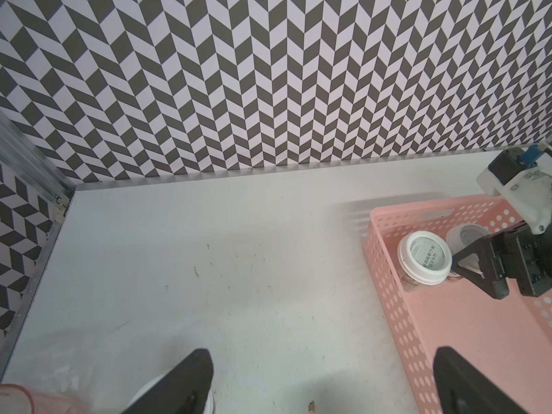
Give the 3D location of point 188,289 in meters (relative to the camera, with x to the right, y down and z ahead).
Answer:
(-0.122, 0.114, 0.350)

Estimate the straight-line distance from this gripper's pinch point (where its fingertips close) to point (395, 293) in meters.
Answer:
0.233

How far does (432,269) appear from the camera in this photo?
0.280 meters

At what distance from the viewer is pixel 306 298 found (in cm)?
33.4

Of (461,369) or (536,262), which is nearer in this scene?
(461,369)

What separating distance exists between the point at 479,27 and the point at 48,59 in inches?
24.91

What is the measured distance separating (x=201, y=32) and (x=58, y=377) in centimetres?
43.1

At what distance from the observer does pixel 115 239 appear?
40.7 cm

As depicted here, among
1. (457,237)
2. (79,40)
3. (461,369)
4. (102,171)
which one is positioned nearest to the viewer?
(461,369)

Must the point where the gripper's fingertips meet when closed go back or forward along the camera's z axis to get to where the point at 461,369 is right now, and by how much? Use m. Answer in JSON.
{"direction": "back", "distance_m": 0.029}

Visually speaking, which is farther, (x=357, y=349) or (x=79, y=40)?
(x=79, y=40)

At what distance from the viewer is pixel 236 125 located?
442 millimetres

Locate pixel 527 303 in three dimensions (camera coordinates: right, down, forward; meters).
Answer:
(0.401, 0.143, 0.308)

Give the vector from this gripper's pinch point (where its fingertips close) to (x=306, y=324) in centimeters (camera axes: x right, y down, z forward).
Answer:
(3.0, 9.8, 22.1)

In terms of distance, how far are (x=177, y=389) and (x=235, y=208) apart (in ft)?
1.198

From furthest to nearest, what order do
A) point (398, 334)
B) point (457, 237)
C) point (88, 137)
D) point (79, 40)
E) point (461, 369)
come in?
point (88, 137)
point (79, 40)
point (457, 237)
point (398, 334)
point (461, 369)

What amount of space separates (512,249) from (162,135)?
52.6 cm

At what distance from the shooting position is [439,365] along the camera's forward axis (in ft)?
0.231

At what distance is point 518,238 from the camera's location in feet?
0.686

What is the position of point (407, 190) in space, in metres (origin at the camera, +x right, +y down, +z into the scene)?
(0.281, -0.032, 0.459)

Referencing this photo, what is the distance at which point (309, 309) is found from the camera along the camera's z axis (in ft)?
1.063

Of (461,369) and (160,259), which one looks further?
(160,259)

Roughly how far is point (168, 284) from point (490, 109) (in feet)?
2.378

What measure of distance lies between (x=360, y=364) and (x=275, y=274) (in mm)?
163

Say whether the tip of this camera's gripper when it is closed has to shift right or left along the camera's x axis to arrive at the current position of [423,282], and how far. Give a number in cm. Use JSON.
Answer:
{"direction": "right", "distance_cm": 17.7}

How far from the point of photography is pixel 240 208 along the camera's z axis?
17.24 inches

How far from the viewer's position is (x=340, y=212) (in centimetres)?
42.8
